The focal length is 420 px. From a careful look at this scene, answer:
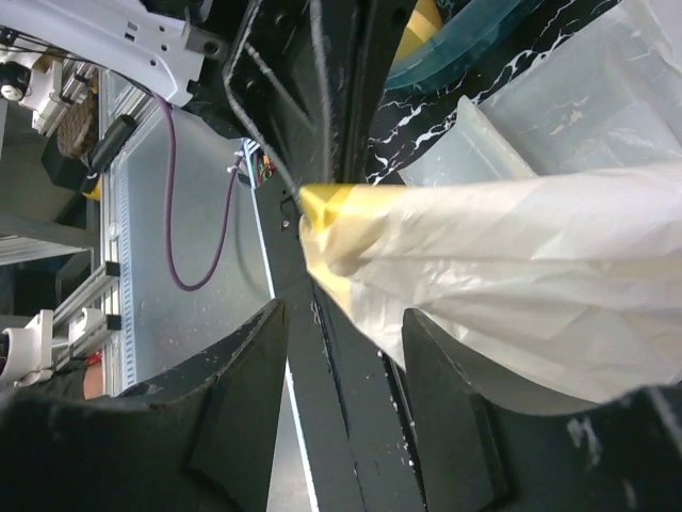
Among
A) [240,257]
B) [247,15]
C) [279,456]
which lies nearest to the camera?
[247,15]

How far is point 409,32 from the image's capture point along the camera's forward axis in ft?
1.12

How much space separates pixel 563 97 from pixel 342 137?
282mm

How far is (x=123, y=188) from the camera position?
2.788ft

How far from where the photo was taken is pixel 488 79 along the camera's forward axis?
0.39 meters

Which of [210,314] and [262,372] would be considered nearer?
[262,372]

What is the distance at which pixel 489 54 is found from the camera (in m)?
0.39

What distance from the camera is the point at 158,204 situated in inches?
29.18

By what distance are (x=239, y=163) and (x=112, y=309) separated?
0.41 m

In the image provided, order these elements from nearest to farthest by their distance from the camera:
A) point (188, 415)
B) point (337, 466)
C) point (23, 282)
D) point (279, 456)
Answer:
point (188, 415), point (337, 466), point (279, 456), point (23, 282)

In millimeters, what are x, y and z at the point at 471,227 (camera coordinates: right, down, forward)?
(38, -10, 127)

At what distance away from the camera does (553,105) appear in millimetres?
347

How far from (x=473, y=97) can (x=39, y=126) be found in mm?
1355

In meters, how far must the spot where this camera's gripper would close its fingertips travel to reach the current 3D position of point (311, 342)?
0.32

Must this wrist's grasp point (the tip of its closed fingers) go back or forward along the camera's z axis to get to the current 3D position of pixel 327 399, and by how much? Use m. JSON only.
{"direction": "forward", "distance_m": 0.282}

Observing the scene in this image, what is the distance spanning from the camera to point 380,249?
0.450 feet

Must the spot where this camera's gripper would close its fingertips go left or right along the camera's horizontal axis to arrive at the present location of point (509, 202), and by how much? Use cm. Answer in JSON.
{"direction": "right", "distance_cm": 4.8}

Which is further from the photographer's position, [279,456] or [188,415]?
[279,456]

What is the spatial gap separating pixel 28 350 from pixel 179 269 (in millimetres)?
476

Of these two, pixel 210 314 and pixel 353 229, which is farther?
pixel 210 314

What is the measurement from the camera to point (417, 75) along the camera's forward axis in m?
0.35

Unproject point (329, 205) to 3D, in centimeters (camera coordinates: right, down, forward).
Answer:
(-0.5, -1.8, 13.6)

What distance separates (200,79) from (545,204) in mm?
403

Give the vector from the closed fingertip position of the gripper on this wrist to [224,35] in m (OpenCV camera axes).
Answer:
(-0.049, -0.114, 0.026)

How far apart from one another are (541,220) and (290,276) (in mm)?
401

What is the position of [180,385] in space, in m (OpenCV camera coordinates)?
(-0.031, 0.023, 0.077)

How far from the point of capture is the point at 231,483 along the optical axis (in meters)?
0.08
